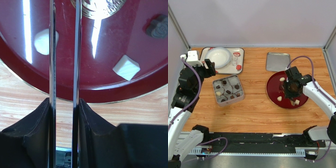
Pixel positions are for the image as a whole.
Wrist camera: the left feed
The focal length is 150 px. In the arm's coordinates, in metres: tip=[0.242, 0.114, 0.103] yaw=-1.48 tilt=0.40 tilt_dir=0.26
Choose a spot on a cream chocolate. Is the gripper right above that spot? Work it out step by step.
Cream chocolate: pixel (43, 42)
Going straight down, the gripper lands at: (67, 67)
Offset right in the image ≈ -0.029 m
Offset up in the image ≈ 0.042 m
Image right, in the arm's axes = (cos(yaw), sin(yaw)) = (cos(-1.48), sin(-1.48)) = (0.091, -0.996)
Image up, in the arm's axes = (-sin(yaw), cos(yaw)) = (0.996, 0.091)
Move = offset right × image right + offset up × image up = -0.029 × (0.091, -0.996) + 0.042 × (0.996, 0.091) = (0.039, 0.033) m
Target = tip + move = (0.242, 0.114) + (0.039, 0.033) = (0.281, 0.147) m
Distance to move = √(0.039² + 0.033²) = 0.051 m
Lined up (within 0.02 m)? 0.051 ≥ 0.02, so no
